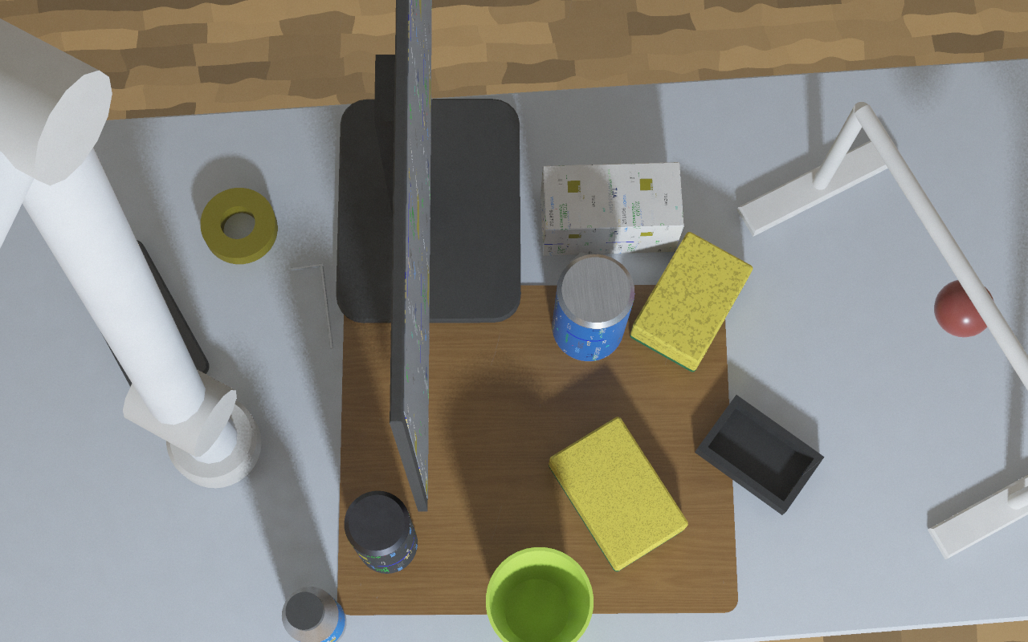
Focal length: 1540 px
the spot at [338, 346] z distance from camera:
1.4 m
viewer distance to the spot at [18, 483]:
1.4 m
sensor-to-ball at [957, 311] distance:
1.3 m
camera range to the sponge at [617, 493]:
1.3 m
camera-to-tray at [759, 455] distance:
1.4 m
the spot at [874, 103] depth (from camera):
1.5 m
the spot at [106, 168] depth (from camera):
1.5 m
